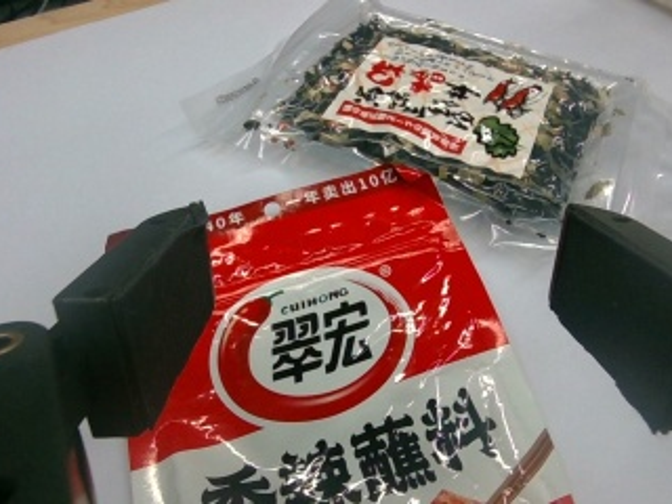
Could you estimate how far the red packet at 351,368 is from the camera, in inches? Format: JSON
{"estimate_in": 7.3}
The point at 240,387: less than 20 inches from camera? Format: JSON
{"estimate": true}
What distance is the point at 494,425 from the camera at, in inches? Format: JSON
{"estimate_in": 6.8}
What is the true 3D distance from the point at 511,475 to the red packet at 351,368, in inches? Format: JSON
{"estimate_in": 2.8}
